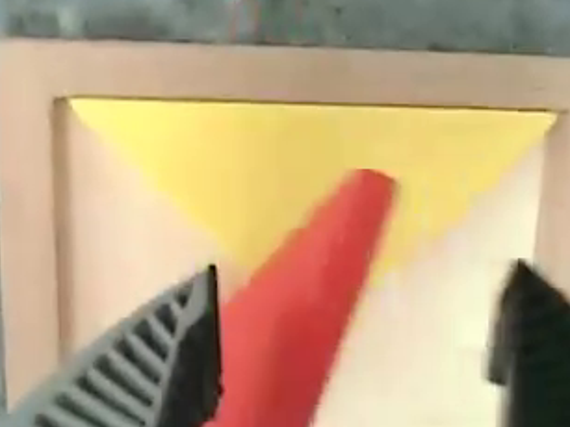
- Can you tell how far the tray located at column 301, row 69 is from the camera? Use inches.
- 5.9in.
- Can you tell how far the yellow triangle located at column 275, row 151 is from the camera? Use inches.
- 6.0in.
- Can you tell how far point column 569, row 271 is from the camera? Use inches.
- 6.7in.
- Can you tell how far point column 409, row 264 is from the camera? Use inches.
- 6.5in.
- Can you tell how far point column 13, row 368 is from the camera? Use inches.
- 6.2in.
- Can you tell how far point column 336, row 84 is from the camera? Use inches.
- 6.0in.
